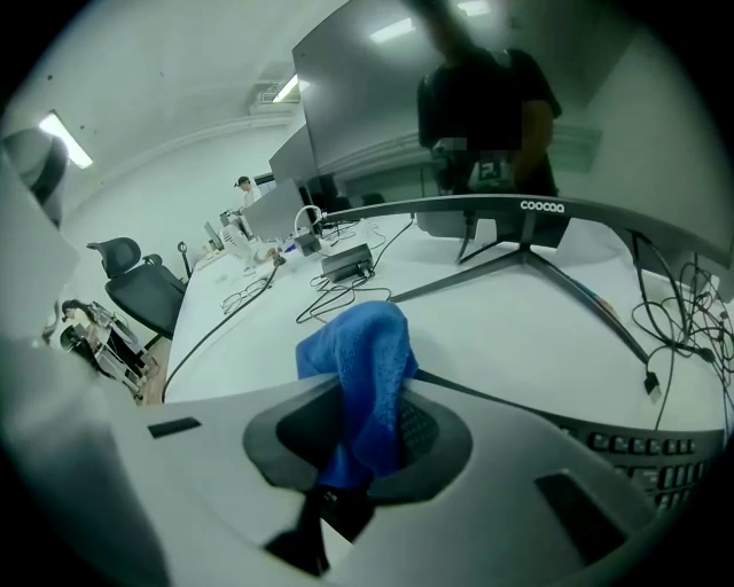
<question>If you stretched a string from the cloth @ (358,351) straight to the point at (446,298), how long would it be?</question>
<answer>16.5 centimetres</answer>
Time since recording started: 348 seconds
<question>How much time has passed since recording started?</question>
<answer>348 seconds</answer>
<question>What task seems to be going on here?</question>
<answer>Handling a cloth, perhaps to wipe something</answer>
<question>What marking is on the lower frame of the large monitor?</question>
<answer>The word "coocaa" in white letters</answer>
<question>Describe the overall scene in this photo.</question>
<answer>A wide, round-edged view shows a white desk in a bright office, with a big dark screen, a keyboard and many loose cables. A piece of blue fabric is in front of the camera at the gripper. Office chairs and people are visible in the background on the left.</answer>
